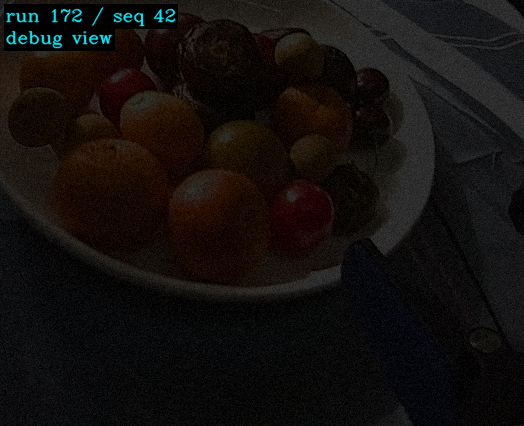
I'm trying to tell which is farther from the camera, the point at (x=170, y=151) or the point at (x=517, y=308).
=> The point at (x=517, y=308)
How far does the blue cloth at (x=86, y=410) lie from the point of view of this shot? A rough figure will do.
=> 15cm
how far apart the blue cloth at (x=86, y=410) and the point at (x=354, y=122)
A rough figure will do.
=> 19cm
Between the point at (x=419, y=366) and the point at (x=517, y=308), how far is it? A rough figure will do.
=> 20cm
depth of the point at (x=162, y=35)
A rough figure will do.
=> 22cm
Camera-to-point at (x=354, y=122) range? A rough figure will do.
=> 25cm
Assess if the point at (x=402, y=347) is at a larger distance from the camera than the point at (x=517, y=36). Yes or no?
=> No
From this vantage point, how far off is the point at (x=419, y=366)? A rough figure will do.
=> 8cm
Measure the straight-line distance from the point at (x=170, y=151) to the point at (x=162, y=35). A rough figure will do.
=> 8cm
